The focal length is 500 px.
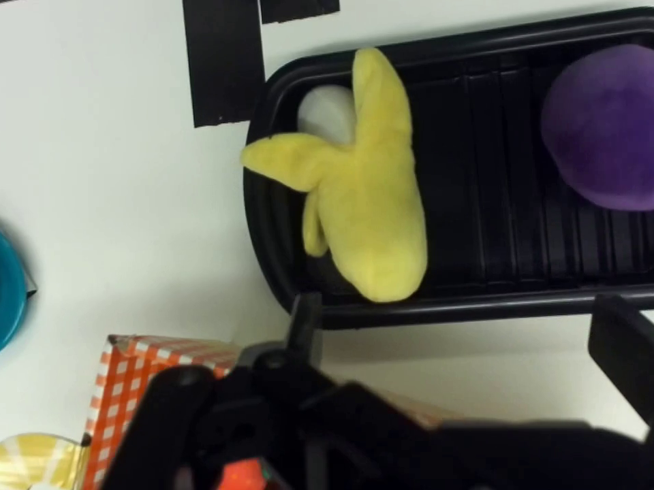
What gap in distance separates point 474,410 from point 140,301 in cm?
22.1

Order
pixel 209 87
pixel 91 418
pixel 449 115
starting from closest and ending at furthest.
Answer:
pixel 91 418
pixel 449 115
pixel 209 87

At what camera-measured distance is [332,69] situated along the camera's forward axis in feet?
0.903

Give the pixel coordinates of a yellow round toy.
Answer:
(28, 466)

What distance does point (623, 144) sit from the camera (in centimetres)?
18.8

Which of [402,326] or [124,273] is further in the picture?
[124,273]

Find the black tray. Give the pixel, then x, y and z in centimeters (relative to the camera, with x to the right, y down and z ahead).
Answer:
(484, 309), at (8.4, 3.5, 26.1)

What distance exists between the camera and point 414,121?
28.6cm

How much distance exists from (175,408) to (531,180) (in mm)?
236

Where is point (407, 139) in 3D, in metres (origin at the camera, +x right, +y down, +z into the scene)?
(0.042, -0.055, 0.257)

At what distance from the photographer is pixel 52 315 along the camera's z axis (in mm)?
348

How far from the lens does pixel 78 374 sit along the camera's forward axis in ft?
1.133

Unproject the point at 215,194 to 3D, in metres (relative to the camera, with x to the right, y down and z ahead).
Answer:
(-0.070, -0.032, 0.321)

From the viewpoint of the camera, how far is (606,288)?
250 millimetres

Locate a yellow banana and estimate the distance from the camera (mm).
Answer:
(375, 218), 234 mm

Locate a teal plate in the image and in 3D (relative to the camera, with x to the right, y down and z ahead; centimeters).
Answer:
(8, 292), at (-21.0, 3.2, 34.5)

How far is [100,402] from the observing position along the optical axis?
0.758ft

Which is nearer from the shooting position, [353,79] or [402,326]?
[353,79]

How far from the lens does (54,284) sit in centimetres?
34.8

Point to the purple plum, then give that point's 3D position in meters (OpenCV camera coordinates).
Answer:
(637,129), at (0.118, -0.044, 0.184)

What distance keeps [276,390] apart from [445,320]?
17.9 cm

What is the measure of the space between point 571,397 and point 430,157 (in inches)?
6.27
